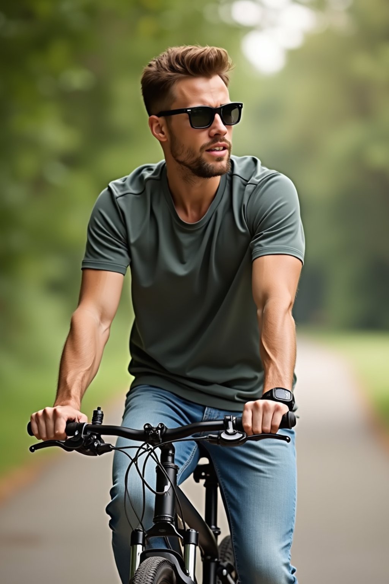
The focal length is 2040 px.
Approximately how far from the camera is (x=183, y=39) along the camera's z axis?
30.9 m

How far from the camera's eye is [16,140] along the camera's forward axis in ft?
85.1

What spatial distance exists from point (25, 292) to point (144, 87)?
26.2 meters

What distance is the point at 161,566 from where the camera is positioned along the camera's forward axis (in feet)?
18.4

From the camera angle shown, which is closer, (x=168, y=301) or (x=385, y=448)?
(x=168, y=301)

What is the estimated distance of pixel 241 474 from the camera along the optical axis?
6973 millimetres

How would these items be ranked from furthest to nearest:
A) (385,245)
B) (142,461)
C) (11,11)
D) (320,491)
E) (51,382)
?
(385,245)
(51,382)
(11,11)
(320,491)
(142,461)

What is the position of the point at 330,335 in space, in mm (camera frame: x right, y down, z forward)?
(4776, 1512, 71375)

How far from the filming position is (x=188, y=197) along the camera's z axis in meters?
7.61

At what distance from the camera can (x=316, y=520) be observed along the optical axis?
14.4 meters

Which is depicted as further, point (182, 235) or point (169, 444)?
point (182, 235)

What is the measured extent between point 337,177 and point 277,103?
962cm

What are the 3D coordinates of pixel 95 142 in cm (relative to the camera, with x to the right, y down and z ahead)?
(-156, -236, 3219)

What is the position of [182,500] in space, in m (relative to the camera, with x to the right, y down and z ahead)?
(-0.04, 0.66, 6.47)

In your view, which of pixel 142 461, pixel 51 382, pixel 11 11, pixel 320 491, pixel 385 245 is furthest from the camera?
pixel 385 245

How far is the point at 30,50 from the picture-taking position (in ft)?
68.3

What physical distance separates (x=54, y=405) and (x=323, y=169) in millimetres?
70455

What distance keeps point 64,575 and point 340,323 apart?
6505 cm

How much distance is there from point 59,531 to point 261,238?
6.80 meters

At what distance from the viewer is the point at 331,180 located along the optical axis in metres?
70.6

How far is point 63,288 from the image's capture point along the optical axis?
123 ft

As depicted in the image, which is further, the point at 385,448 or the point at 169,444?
the point at 385,448

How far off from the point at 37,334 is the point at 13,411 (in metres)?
10.3
